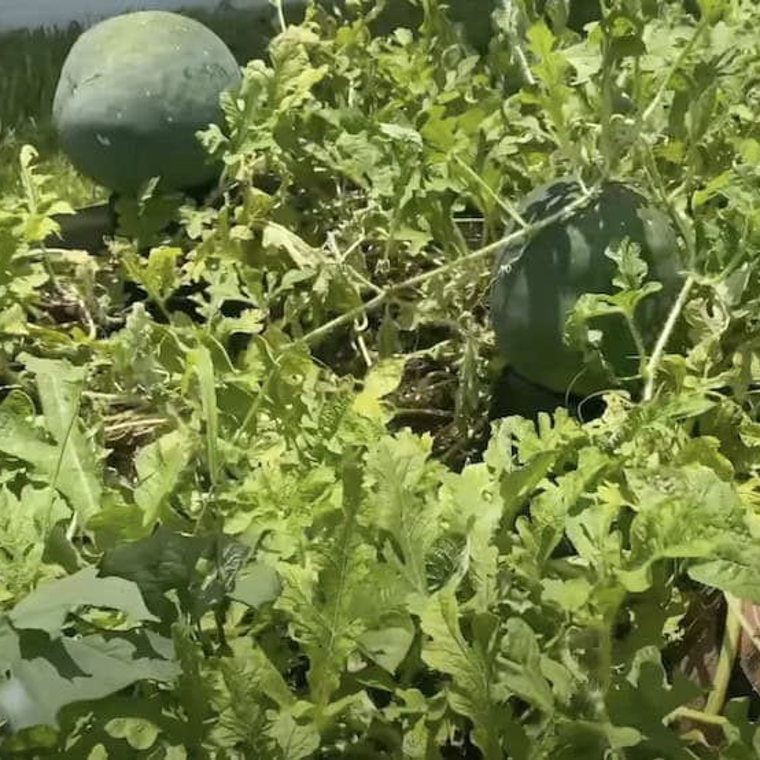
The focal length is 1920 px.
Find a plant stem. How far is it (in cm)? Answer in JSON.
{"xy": [445, 270], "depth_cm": 198.7}
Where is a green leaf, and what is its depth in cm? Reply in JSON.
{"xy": [52, 670], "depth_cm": 129.2}
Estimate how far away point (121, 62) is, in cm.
225.9
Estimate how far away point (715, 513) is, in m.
1.399
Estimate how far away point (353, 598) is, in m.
1.390
